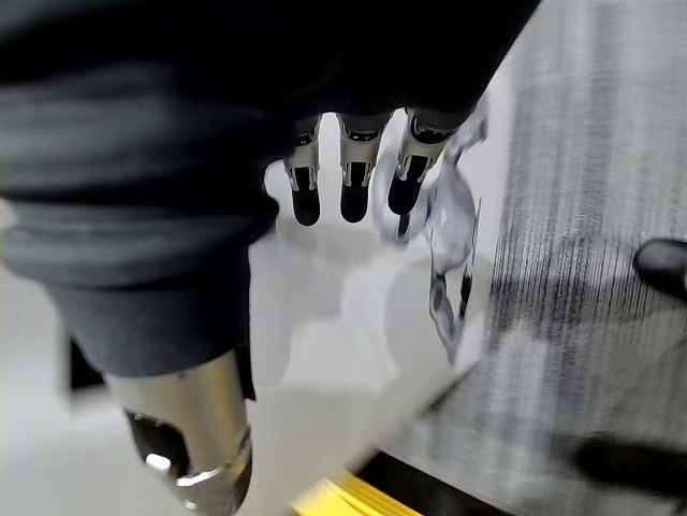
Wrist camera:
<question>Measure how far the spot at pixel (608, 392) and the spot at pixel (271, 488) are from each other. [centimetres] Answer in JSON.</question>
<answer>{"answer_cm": 53.3}</answer>
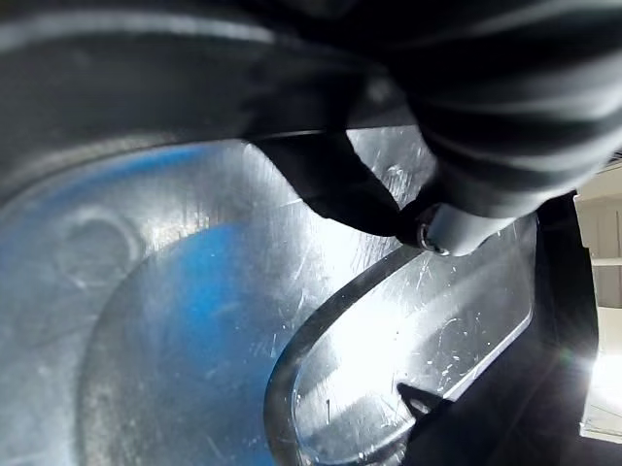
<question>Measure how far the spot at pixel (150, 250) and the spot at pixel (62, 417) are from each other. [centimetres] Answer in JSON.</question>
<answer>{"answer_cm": 4.1}</answer>
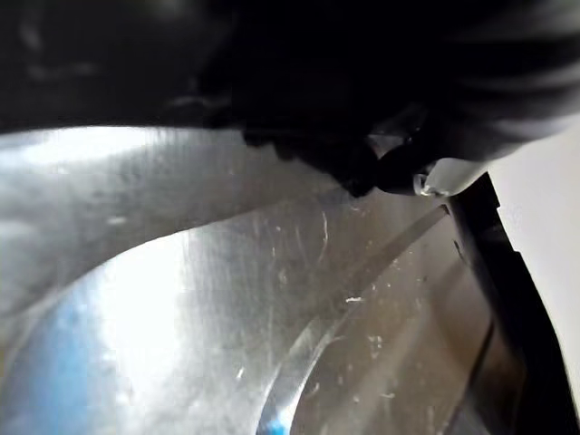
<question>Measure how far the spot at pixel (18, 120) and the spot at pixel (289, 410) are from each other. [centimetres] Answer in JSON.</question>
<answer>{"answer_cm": 13.9}</answer>
